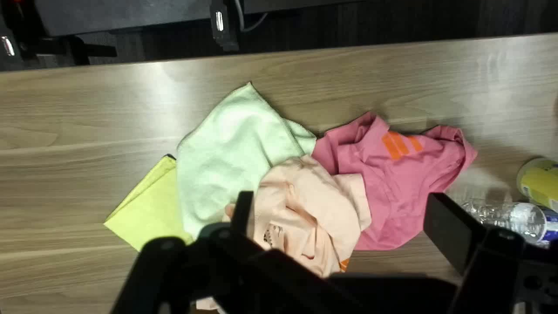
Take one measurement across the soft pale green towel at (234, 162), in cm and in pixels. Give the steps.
True size ~ 12.7 cm
Edge pixels: (203, 120), (255, 190)
Size in pixels = sqrt((255 - 203)**2 + (190 - 120)**2) = 87 px
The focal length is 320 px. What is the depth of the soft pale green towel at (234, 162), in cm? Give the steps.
Depth = focal length * true size / size in pixels = 320 * 12.7 / 87 = 46.7 cm
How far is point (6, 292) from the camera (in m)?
0.54
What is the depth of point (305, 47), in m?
1.20
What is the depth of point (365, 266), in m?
0.57
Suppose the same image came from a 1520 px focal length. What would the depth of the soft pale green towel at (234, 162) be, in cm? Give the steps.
Depth = focal length * true size / size in pixels = 1520 * 12.7 / 87 = 221.9 cm
